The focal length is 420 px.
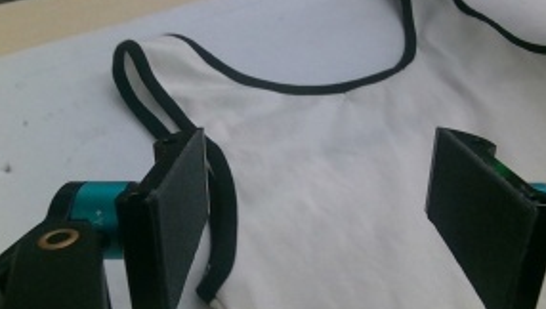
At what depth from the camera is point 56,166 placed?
223mm

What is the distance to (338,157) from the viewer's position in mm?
250

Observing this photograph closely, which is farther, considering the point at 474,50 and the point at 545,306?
the point at 474,50

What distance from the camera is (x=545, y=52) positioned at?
0.349 meters

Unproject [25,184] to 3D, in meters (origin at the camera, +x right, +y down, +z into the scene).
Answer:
(-0.127, 0.015, 0.215)

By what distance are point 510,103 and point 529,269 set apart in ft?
0.886

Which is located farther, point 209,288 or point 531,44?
point 531,44

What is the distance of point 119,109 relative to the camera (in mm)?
254

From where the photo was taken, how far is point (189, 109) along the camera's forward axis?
26.0cm

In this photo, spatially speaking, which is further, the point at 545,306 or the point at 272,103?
the point at 272,103

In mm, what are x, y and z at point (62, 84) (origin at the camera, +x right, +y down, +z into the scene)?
(-132, -44, 261)

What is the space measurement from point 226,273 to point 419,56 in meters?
0.232

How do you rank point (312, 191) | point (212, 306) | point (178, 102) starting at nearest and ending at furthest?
point (212, 306) → point (312, 191) → point (178, 102)

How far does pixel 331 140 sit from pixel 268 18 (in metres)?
0.132

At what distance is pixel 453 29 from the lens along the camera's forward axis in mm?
356

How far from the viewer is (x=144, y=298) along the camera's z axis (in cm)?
7.7

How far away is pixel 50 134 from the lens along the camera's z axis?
236mm

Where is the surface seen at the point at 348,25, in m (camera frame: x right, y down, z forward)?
(0.062, -0.106, 0.340)

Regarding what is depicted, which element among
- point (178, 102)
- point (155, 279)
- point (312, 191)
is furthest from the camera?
point (178, 102)

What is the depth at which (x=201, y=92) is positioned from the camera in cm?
27.1

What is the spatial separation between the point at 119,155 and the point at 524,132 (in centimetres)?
26.6

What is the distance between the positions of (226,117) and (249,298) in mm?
115

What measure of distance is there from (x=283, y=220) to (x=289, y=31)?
0.169 meters
